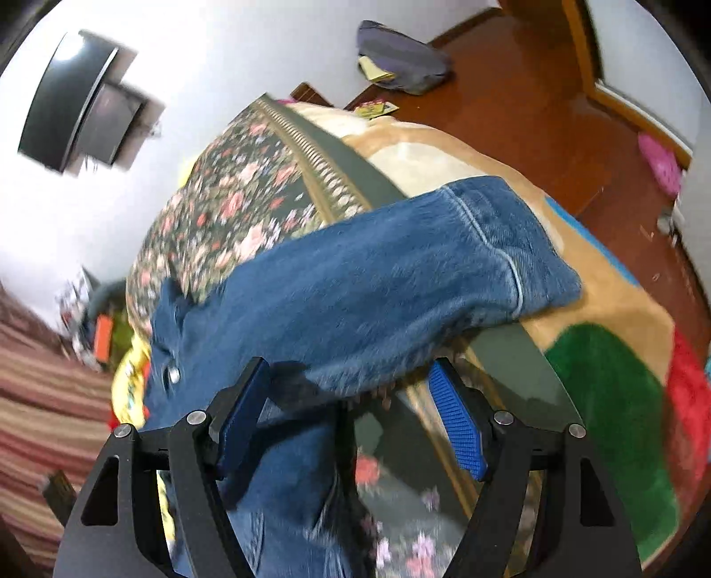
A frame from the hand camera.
Prompt: Is the distance from the camera to the point at (179,345) smaller than the distance from the camera to the point at (389,284)?
Response: No.

Prompt: Range to the point at (361,132)? Tell me briefly.
Response: Estimated at 27.9 cm.

Prompt: distance from the point at (352,65) to the point at (474,152)? Tell me briefly.
Response: Estimated: 140.7 cm.

